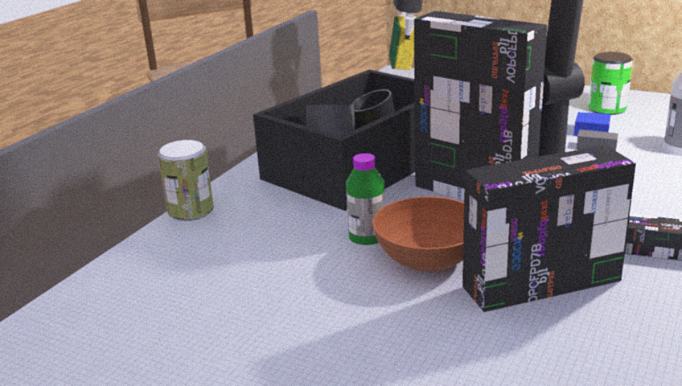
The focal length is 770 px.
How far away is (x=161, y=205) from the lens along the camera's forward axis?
5.050ft

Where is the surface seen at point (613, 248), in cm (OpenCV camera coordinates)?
(34.3, 7.0, 97.3)

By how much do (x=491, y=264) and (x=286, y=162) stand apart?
461 millimetres

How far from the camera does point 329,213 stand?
1.21m

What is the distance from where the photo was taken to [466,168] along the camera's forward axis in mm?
1203

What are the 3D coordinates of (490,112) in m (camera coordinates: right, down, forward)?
(0.219, -0.118, 1.136)

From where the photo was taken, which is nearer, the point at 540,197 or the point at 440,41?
the point at 540,197

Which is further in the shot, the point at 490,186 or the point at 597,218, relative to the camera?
the point at 597,218

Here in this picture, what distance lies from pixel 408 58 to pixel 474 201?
2.484 feet

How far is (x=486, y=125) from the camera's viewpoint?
45.21 inches

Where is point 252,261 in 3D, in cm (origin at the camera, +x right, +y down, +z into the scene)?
(-12.5, 9.7, 109.3)

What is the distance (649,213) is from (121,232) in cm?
92.3

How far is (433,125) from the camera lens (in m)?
1.21

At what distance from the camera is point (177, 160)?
1166 mm

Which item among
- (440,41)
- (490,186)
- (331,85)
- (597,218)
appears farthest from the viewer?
(331,85)

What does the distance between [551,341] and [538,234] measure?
0.13m

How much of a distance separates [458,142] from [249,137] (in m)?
0.71

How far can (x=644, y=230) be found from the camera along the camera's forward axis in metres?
1.04

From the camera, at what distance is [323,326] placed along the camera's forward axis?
94.6 centimetres

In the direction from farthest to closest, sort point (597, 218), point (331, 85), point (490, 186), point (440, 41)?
point (331, 85)
point (440, 41)
point (597, 218)
point (490, 186)

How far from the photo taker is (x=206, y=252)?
112.2 centimetres

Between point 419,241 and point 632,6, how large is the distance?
2.771 ft
